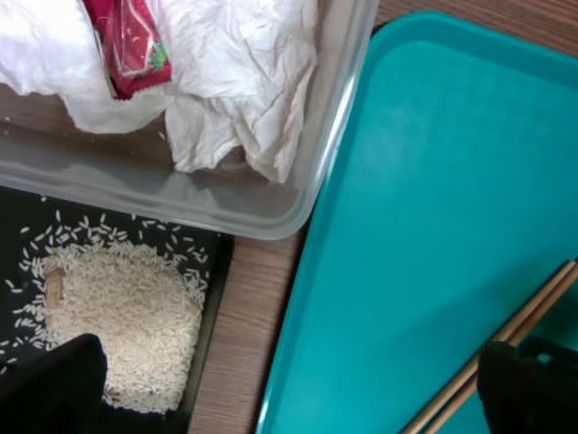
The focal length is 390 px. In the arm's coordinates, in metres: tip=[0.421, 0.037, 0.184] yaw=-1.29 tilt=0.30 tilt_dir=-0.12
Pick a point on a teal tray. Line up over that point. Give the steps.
Teal tray: at (507, 154)
Where the gripper would land: (260, 218)
Gap right in the image ≈ 0.182 m
Gap up in the image ≈ 0.046 m
Image right, in the arm's axes = (cos(yaw), sin(yaw)) = (cos(-1.29), sin(-1.29)) = (0.277, -0.961)
Image up, in the arm's axes = (-sin(yaw), cos(yaw)) = (0.961, 0.277)
Move = gap right × image right + gap up × image up = 0.182 × (0.277, -0.961) + 0.046 × (0.961, 0.277) = (0.095, -0.162) m
New position = tip + move = (0.421, 0.037) + (0.095, -0.162) = (0.516, -0.125) m
Length of the move = √(0.095² + (-0.162)²) = 0.188 m
Lined up to begin with (within 0.02 m)? 0.188 ≥ 0.02, so no
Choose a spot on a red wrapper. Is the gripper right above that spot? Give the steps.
Red wrapper: at (139, 68)
Where the gripper would land: (260, 218)
Gap right in the image ≈ -0.070 m
Gap up in the image ≈ 0.093 m
Image right, in the arm's axes = (cos(yaw), sin(yaw)) = (cos(-1.29), sin(-1.29)) = (0.277, -0.961)
Image up, in the arm's axes = (-sin(yaw), cos(yaw)) = (0.961, 0.277)
Move = gap right × image right + gap up × image up = -0.070 × (0.277, -0.961) + 0.093 × (0.961, 0.277) = (0.070, 0.093) m
New position = tip + move = (0.421, 0.037) + (0.070, 0.093) = (0.491, 0.130) m
Length of the move = √(0.070² + 0.093²) = 0.116 m
Lined up (within 0.02 m)? 0.116 ≥ 0.02, so no
